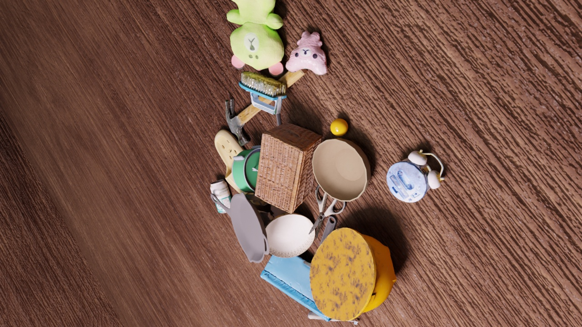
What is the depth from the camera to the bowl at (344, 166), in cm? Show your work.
Edge pixels: (341, 139), (341, 201)
True size across the line of sight ≈ 14.5 cm
Size in pixels = 201 - 139 = 62 px
Focal length ≈ 420 px
Distance = focal length × true size / size in pixels = 420 × 14.5 / 62 = 98.2 cm
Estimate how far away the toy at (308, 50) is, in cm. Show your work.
Edge pixels: (316, 32), (316, 74)
True size across the line of sight ≈ 9.6 cm
Size in pixels = 74 - 32 = 42 px
Distance = focal length × true size / size in pixels = 420 × 9.6 / 42 = 96.0 cm
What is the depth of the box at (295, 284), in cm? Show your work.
Edge pixels: (261, 272), (330, 319)
True size across the line of sight ≈ 23.5 cm
Size in pixels = √((330 - 261)² + (319 - 272)²) = 83 px
Distance = focal length × true size / size in pixels = 420 × 23.5 / 83 = 118.9 cm
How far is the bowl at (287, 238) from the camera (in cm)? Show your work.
Edge pixels: (266, 235), (315, 235)
True size across the line of sight ≈ 13.5 cm
Size in pixels = 315 - 266 = 49 px
Distance = focal length × true size / size in pixels = 420 × 13.5 / 49 = 115.7 cm
